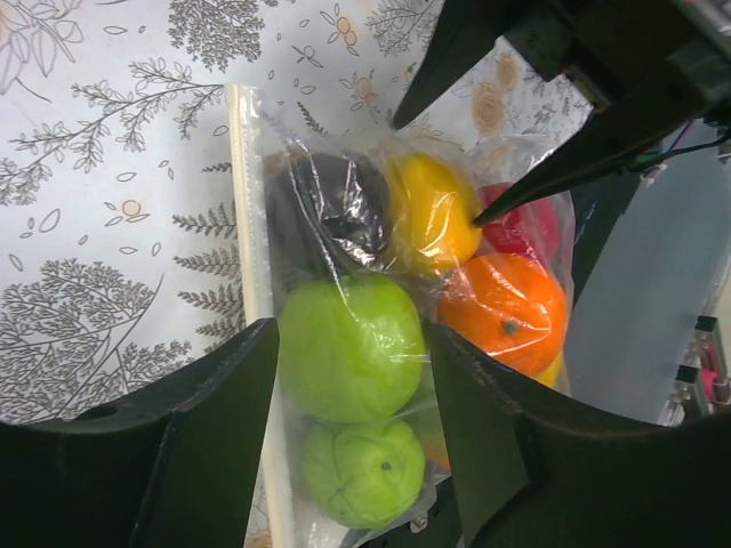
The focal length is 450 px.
depth from camera for point <62, 179>
Answer: 186 mm
If I'm looking through this camera, how far away is the zip strip seen at <241, 228>?
Answer: 202 mm
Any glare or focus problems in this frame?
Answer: There's some glare on the plastic, but the main items are clear enough to make out.
Depth reading at point <73, 276>?
Answer: 192 mm
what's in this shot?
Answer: A clear plastic bag of colourful fake fruit and vegetables lies on a surface with a botanical print, with dark gripper fingers around it.
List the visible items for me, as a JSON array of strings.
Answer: ["clear plastic bag", "green fake produce", "orange fake produce", "yellow fake produce", "red fake produce", "dark fake produce", "black gripper fingers", "plant-print surface"]
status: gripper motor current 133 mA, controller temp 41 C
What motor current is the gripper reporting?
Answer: The gripper motor current is 133 mA.
